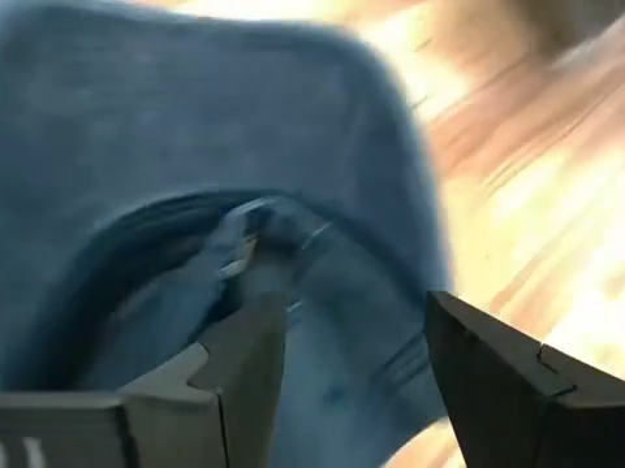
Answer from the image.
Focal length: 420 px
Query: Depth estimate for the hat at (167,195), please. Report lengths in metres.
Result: 0.167 metres
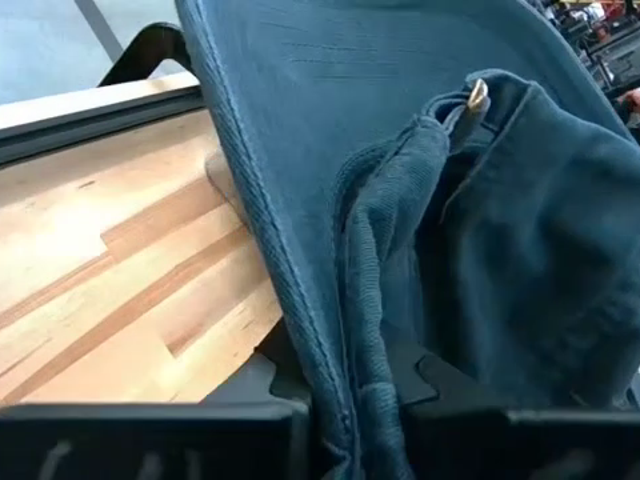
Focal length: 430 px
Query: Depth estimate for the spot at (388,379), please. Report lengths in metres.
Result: 0.065 metres
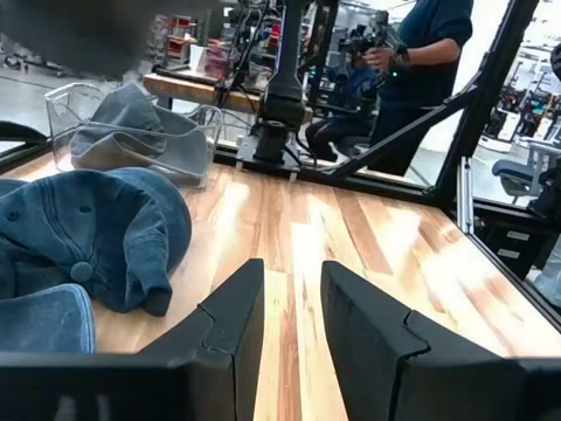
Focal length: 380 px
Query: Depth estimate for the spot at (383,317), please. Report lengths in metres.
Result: 0.070 metres
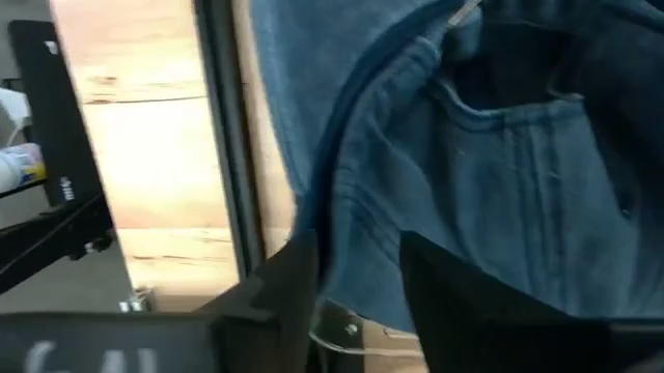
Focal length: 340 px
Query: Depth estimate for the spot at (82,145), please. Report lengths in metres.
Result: 0.853 metres
